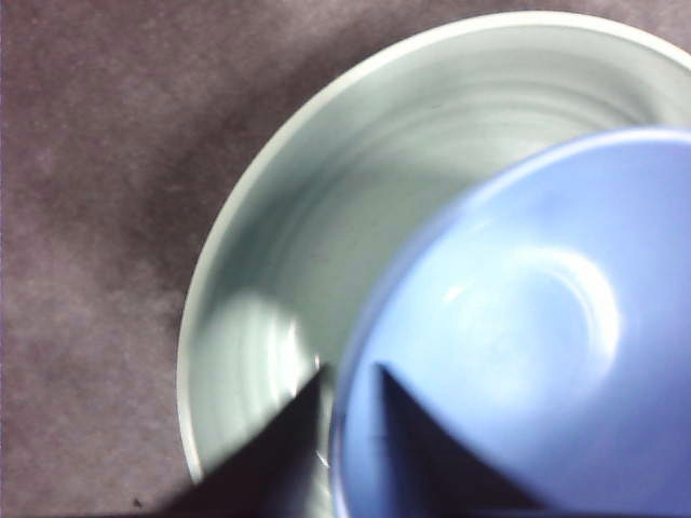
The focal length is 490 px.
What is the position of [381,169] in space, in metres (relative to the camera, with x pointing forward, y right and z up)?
(0.166, 0.010, 0.030)

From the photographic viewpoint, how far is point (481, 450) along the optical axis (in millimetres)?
172

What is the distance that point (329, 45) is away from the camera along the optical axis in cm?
14.9

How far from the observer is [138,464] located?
161 millimetres

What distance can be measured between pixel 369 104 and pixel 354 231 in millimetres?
42

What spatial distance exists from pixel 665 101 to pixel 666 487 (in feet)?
0.415

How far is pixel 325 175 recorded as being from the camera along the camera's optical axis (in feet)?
0.528

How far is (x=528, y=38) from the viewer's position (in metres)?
0.160

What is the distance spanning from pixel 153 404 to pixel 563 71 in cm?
17.4

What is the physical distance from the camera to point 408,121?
0.536ft

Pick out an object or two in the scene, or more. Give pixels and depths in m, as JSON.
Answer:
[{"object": "green plate", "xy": [281, 281], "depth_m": 0.162}, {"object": "blue bowl", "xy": [519, 335], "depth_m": 0.180}]

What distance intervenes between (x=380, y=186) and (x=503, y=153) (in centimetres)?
4.4

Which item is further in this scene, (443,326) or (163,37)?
(443,326)

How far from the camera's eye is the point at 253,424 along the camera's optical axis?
0.495 feet

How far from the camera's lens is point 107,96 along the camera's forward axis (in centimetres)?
14.3

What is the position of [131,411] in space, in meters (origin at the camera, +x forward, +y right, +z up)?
(0.158, -0.071, -0.049)

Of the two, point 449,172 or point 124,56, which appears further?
point 449,172

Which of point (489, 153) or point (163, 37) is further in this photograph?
point (489, 153)
